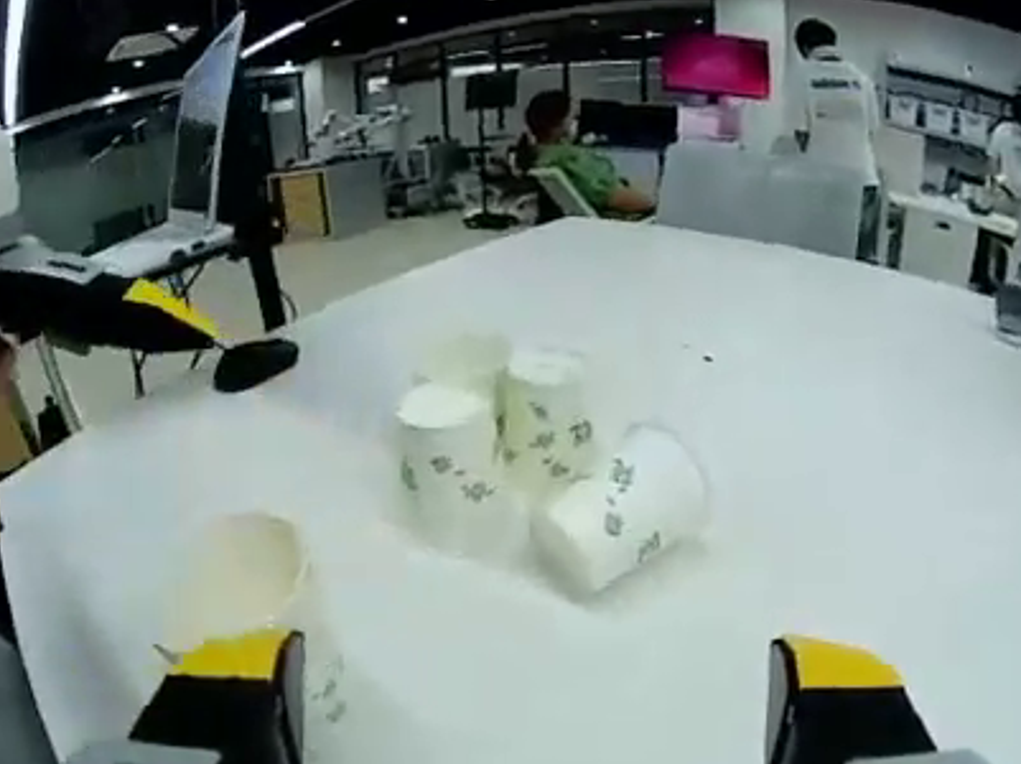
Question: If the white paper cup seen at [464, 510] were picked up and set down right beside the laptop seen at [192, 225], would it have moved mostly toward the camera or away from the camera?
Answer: away from the camera

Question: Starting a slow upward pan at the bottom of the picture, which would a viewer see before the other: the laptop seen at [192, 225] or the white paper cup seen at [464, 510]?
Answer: the white paper cup

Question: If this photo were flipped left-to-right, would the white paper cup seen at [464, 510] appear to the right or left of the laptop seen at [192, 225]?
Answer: left

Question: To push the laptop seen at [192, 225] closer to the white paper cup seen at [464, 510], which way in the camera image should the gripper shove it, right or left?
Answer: right

